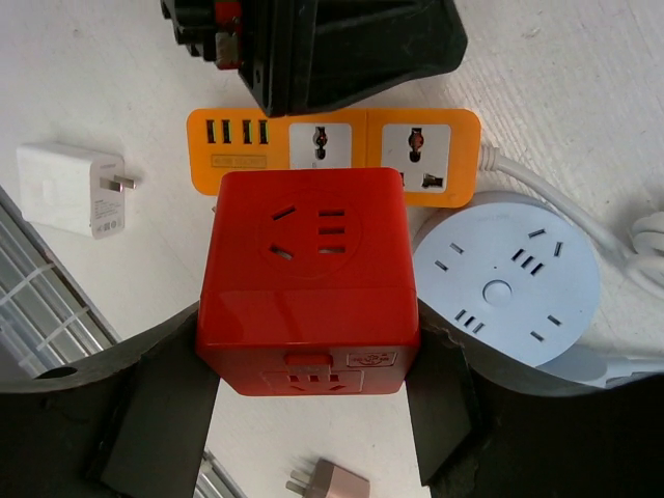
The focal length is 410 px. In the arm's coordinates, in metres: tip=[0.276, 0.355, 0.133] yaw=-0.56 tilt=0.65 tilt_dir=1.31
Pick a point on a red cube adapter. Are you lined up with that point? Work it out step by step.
Red cube adapter: at (309, 300)
Spot straight below the gripper: (315, 300)
Gap right in the image ≈ 0.009 m
Gap up in the image ≈ 0.016 m
Image right, in the arm's axes = (cos(yaw), sin(yaw)) = (cos(-0.56), sin(-0.56)) = (0.847, -0.531)
Image up, in the arm's axes = (-sin(yaw), cos(yaw)) = (0.531, 0.847)
Move = gap right · image right + gap up · image up = 0.009 · (0.847, -0.531) + 0.016 · (0.531, 0.847) = (0.016, 0.009) m
Target = tip + move = (0.276, 0.355) + (0.016, 0.009) = (0.292, 0.364) m
Distance to move = √(0.016² + 0.009²) = 0.018 m
Lined up (within 0.02 m)? 0.018 < 0.02, so yes
